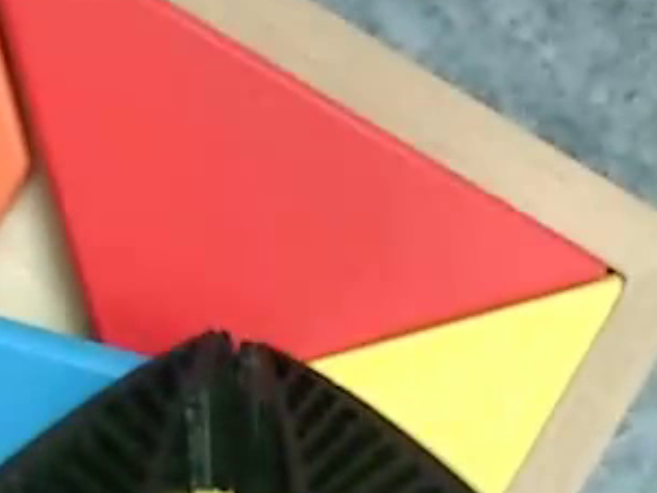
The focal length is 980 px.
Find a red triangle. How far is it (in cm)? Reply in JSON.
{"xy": [228, 199], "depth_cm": 12.8}
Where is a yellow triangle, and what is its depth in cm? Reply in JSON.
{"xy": [472, 385], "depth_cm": 13.3}
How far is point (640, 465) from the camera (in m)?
0.15
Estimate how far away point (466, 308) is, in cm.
13.3
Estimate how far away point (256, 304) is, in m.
0.13
